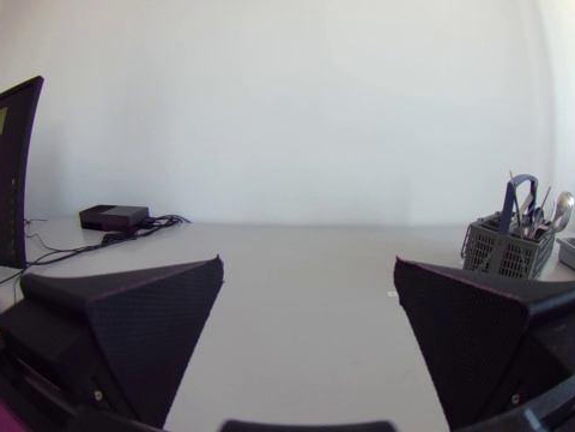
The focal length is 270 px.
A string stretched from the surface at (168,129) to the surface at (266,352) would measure 73.3 centimeters.
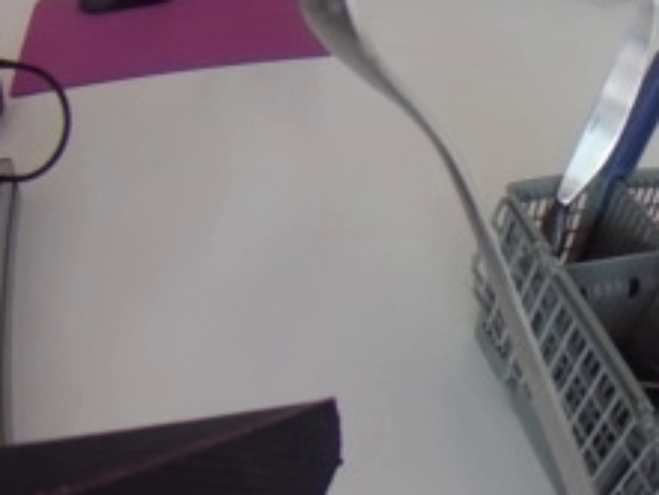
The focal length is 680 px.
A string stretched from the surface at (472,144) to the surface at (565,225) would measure 23.1 centimeters.
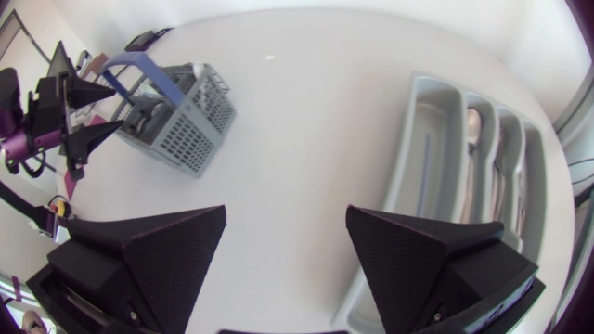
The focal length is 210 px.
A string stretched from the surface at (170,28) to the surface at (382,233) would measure 121.1 centimeters.
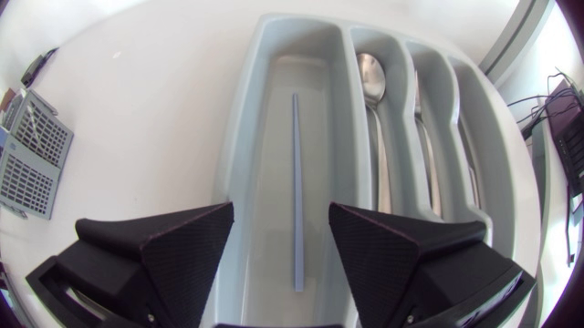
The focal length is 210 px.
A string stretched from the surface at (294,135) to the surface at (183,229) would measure 13.9 centimeters.
